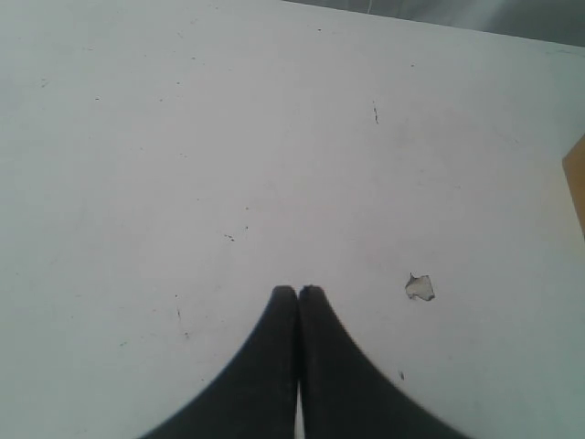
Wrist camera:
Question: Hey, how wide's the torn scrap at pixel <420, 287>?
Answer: 19 mm

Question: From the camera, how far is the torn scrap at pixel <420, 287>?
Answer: 306 mm

